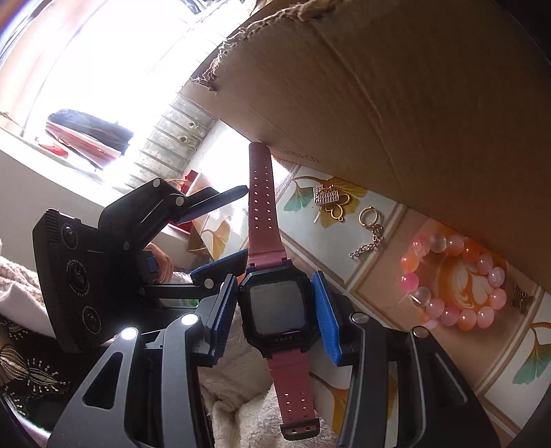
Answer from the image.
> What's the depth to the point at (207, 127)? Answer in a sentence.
I'd estimate 220.1 cm.
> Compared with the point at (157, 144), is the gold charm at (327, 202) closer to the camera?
yes
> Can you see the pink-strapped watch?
yes
